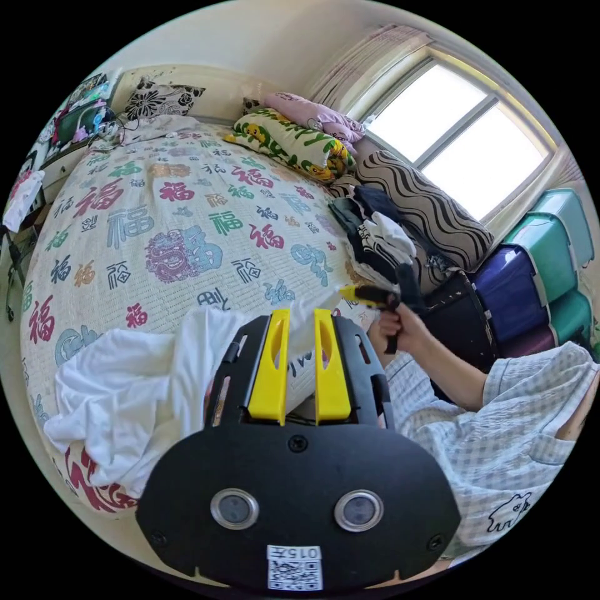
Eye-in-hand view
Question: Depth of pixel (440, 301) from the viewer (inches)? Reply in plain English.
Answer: Pixel (440, 301) is at a depth of 41.2 in.

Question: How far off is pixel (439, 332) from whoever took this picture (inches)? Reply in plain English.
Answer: From the lens, pixel (439, 332) is about 40.9 in away.

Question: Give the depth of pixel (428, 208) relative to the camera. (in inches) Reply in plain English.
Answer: The camera depth at pixel (428, 208) is 46.0 in.

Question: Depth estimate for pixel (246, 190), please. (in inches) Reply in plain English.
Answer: Pixel (246, 190) appears at a camera distance of 34.5 in.

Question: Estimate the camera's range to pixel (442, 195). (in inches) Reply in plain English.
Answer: Along the camera's viewing axis, pixel (442, 195) is 42.6 in out.

